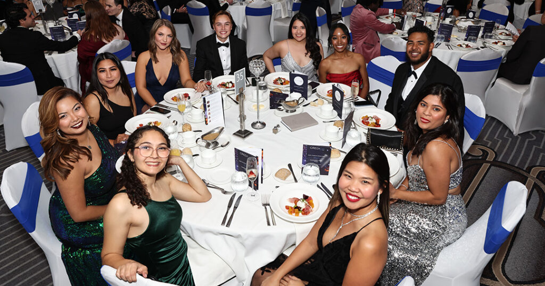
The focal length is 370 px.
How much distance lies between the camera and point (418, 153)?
2.23 meters

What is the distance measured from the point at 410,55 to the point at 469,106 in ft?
2.21

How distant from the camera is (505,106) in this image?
175 inches

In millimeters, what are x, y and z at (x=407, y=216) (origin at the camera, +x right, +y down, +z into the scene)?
(809, 441, 2232)

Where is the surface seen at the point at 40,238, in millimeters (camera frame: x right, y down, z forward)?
(-1263, 518, 2023)

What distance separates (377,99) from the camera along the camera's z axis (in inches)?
151

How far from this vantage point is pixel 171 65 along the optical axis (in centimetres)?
382

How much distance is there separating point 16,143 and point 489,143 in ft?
17.9

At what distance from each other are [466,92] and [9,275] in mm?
4631

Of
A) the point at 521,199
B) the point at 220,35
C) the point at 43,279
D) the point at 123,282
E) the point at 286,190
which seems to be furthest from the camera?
the point at 220,35

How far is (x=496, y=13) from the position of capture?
581cm

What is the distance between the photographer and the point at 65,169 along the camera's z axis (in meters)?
1.96

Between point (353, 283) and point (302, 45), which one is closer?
point (353, 283)

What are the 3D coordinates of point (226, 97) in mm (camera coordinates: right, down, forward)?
(-403, -401, 3297)

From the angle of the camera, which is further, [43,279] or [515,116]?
[515,116]

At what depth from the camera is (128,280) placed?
1.48 metres

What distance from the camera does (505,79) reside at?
14.6 feet

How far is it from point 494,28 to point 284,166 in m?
4.52

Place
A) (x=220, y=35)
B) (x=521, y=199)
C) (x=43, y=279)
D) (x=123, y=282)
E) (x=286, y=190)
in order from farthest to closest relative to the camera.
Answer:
(x=220, y=35)
(x=43, y=279)
(x=286, y=190)
(x=521, y=199)
(x=123, y=282)

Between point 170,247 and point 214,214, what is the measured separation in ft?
0.92

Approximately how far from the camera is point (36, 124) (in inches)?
102

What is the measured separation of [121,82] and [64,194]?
1363 millimetres
